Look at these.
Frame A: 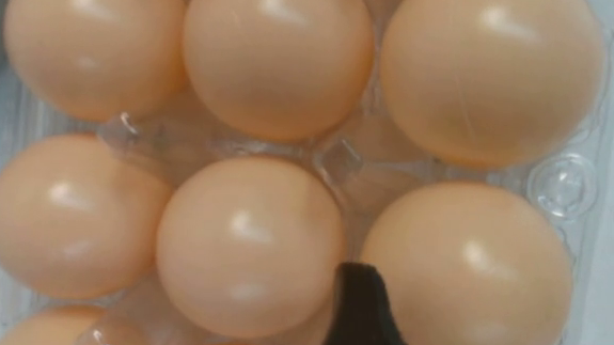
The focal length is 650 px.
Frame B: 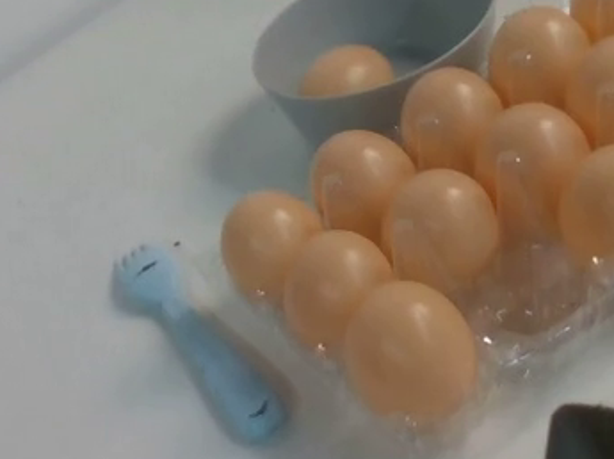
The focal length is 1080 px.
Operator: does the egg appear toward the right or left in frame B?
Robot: right
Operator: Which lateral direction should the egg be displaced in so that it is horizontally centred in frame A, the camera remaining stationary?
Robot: right
